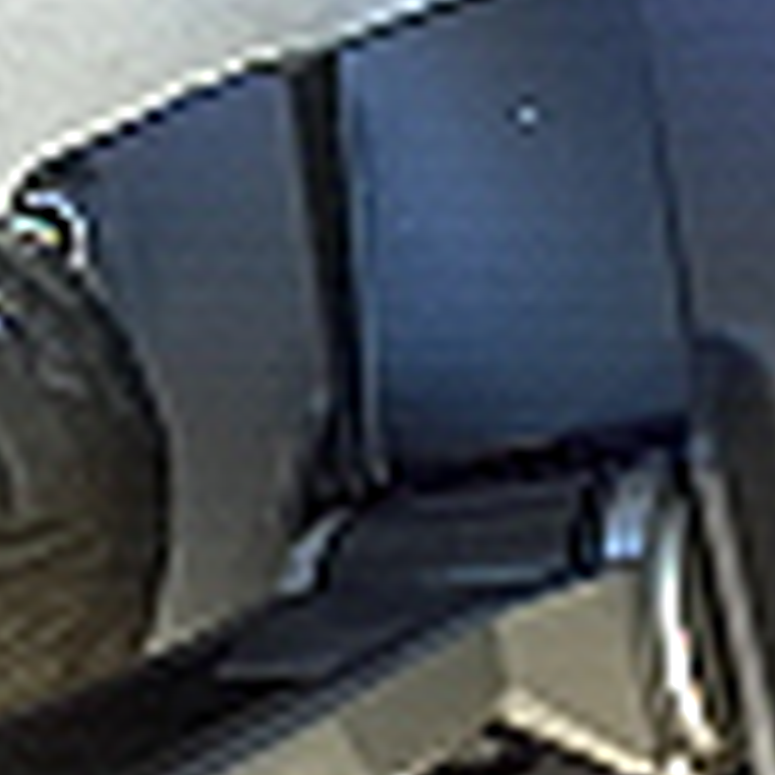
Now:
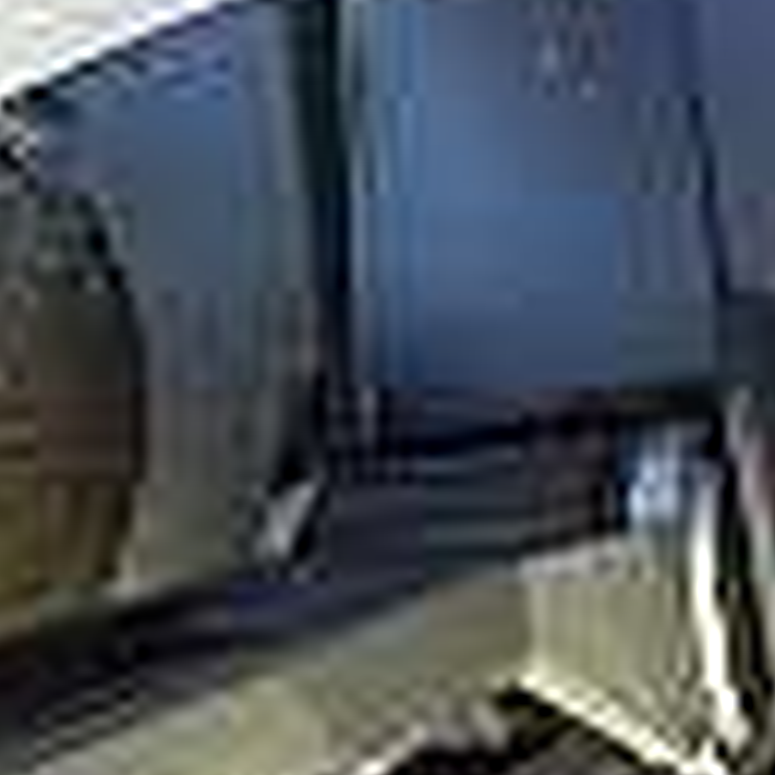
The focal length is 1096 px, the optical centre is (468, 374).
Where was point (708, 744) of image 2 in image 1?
[675, 756]
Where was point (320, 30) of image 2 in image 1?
[321, 98]
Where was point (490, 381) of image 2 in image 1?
[488, 414]
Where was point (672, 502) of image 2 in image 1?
[640, 541]
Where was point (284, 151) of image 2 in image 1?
[291, 210]
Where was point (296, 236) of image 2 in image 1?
[306, 287]
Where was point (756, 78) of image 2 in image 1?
[711, 144]
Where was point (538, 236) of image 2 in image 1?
[526, 281]
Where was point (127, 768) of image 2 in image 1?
out of view
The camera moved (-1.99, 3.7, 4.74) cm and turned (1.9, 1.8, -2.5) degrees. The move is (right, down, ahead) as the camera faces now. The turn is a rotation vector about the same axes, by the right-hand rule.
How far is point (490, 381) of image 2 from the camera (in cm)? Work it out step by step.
Match in image 1: (488, 414)
Lens distortion: small
With the camera's turn undone = (488, 414) rotated by (-1.9, -1.8, 2.5) degrees = (451, 451)
Parallax in y = 451 - 381 = 70 px
Pixels from centre = 451 - 374 = 77 px
Depth = (focal length · move down - pixels from centre · move ahead) / parallax = (1096 · 3.7 - 77 · 4.74) / 70 = (4055.2 - 364.98) / 70 = 3690.22 / 70 = 52.7 cm
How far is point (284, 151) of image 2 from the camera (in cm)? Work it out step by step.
Match in image 1: (291, 210)
Lens distortion: small
With the camera's turn undone = (291, 210) rotated by (-1.9, -1.8, 2.5) degrees = (263, 238)
Parallax in y = 238 - 151 = 87 px
Pixels from centre = 238 - 374 = -136 px
Depth = (focal length · move down - pixels from centre · move ahead) / parallax = (1096 · 3.7 - (-136) · 4.74) / 87 = (4055.2 - (-644.64)) / 87 = 4699.84 / 87 = 54.0 cm
